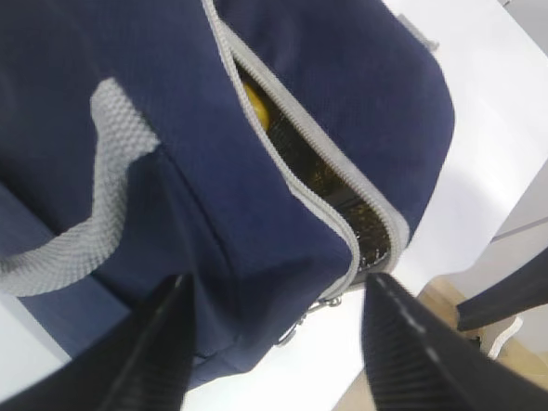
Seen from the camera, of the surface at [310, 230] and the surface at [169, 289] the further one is the surface at [310, 230].
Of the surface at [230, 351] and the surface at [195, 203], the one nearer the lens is the surface at [195, 203].
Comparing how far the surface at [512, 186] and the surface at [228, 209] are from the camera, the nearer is the surface at [228, 209].
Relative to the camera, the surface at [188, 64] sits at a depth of 10.5 centimeters.
